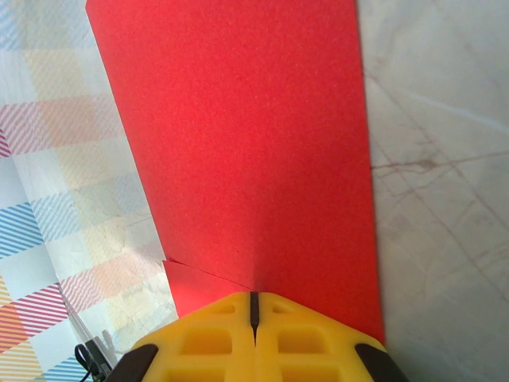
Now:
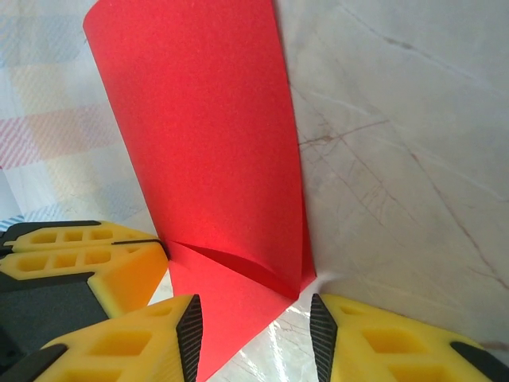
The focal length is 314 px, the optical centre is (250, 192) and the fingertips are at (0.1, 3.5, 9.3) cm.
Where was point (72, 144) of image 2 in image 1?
[76, 133]
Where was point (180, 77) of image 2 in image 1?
[204, 60]
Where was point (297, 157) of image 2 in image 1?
[369, 185]
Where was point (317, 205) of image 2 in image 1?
[394, 254]
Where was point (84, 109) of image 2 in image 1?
[90, 98]
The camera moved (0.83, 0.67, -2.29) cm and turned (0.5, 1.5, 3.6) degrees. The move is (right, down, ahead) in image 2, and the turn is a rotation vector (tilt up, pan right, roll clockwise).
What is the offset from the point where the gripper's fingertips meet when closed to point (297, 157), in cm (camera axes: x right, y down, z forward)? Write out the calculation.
Same point in image 1: (369, 185)
Lens distortion: small
With the camera's turn undone = (369, 185) rotated by (-0.5, -1.5, -3.6) degrees = (359, 181)
Parallax in x = 359 − 297 = 62 px
Pixels from centre = 359 − 250 = 109 px
Depth = (focal length × move right − pixels from centre × move ahead) / parallax = (314 × 0.83 − 109 × (-2.29)) / 62 = (260.62 − (-249.61)) / 62 = 510.23 / 62 = 8.2 cm
Right of the camera = (x − centre x) × depth / focal length = (297 − 250) × 8.2 / 314 = 1.2 cm
Down from the camera = (y − centre y) × depth / focal length = (157 − 192) × 8.2 / 314 = -0.9 cm
Offset = (right, down, depth) − fingertips = (1.2, -0.9, 8.2) − (0.1, 3.5, 9.3) = (1.1, -4.4, -1.1) cm
Would closing now pinch that exact spot? no
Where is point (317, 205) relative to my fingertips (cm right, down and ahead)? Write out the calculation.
Same point in image 1: (394, 254)
Lens distortion: small
With the camera's turn undone = (394, 254) rotated by (-0.5, -1.5, -3.6) degrees = (388, 247)
Parallax in x = 388 − 317 = 71 px
Pixels from centre = 388 − 250 = 138 px
Depth = (focal length × move right − pixels from centre × move ahead) / parallax = (314 × 0.83 − 138 × (-2.29)) / 71 = (260.62 − (-316.02)) / 71 = 576.64 / 71 = 8.1 cm
Right of the camera = (x − centre x) × depth / focal length = (317 − 250) × 8.1 / 314 = 1.7 cm
Down from the camera = (y − centre y) × depth / focal length = (205 − 192) × 8.1 / 314 = 0.3 cm
Offset = (right, down, depth) − fingertips = (1.7, 0.3, 8.1) − (0.1, 3.5, 9.3) = (1.6, -3.2, -1.2) cm
Would closing now pinch that exact spot? no
